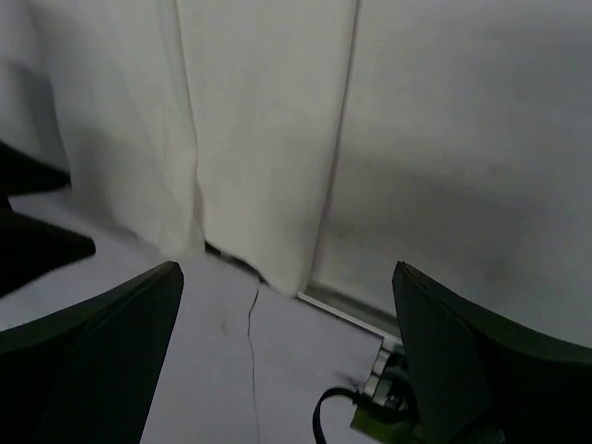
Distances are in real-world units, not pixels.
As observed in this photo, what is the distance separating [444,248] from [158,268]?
0.135 meters

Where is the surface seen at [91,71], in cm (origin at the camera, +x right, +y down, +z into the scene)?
(-12.9, -9.5, 25.0)

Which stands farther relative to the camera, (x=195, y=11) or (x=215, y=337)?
(x=215, y=337)

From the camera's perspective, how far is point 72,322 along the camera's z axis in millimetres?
86

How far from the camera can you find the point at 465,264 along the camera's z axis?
0.634 ft

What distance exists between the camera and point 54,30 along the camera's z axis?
24.7 centimetres

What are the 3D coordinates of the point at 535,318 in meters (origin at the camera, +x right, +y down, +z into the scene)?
(0.118, 0.048, 0.190)

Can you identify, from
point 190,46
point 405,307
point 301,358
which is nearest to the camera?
point 405,307

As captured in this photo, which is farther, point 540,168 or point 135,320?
point 540,168

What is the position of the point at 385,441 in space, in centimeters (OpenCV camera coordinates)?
(6.7, 16.5, 29.0)

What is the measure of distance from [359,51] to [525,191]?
0.299 feet

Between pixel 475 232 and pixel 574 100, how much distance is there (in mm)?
67

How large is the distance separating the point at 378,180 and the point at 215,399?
12.62 inches

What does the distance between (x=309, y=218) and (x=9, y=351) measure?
17.2 cm

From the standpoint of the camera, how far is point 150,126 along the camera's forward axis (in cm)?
24.9

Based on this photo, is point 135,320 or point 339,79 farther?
point 339,79

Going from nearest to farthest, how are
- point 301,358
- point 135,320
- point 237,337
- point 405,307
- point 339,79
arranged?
point 135,320 → point 405,307 → point 339,79 → point 301,358 → point 237,337

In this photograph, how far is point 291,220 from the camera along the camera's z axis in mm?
233

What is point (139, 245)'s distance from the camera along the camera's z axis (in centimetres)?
32.0

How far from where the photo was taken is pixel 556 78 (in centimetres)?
13.8

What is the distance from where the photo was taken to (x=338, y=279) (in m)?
0.239

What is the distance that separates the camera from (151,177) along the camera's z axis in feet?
0.899
